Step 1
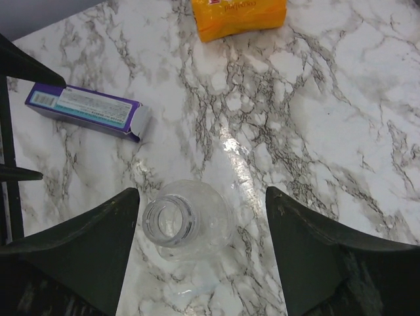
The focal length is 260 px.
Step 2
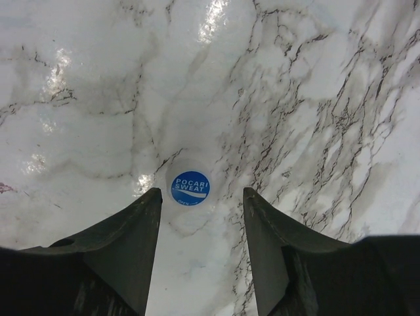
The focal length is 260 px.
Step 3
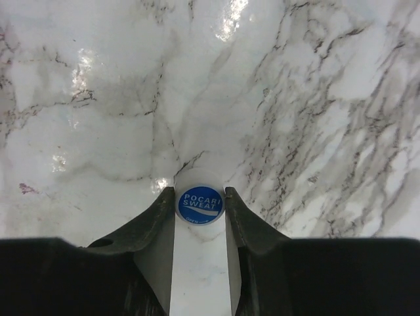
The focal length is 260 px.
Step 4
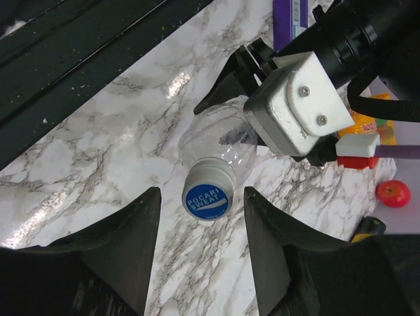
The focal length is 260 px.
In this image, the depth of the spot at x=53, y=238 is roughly 32.1 cm.
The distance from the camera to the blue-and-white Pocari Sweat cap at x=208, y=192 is 14.6 cm.
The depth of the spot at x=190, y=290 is 43.9 cm.
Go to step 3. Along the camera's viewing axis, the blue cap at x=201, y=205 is 13.7 cm out.
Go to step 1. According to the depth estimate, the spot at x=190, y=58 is 41.0 cm from the camera.
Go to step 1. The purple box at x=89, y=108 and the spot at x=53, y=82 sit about 13.8 cm from each other.
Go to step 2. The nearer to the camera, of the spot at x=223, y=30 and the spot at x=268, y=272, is the spot at x=268, y=272.
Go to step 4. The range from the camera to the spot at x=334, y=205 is 64.1 cm.
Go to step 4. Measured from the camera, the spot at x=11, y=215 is 29.5 cm away.
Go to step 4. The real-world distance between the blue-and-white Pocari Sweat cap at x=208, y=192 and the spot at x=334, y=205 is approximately 59.2 cm.
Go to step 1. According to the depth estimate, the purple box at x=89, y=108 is 36.7 cm from the camera.
